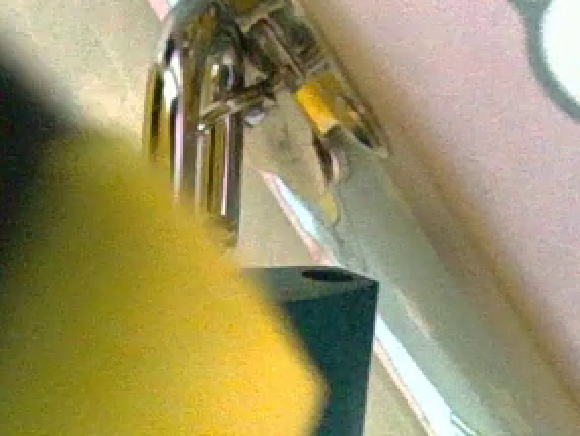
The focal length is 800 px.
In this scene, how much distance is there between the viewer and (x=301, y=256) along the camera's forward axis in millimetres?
127

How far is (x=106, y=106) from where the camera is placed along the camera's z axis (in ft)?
0.41

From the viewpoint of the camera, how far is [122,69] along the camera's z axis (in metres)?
0.13

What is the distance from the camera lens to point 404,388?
0.12m

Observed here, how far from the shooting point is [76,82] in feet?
0.41

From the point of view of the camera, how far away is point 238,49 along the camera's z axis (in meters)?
0.07

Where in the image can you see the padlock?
(341, 368)
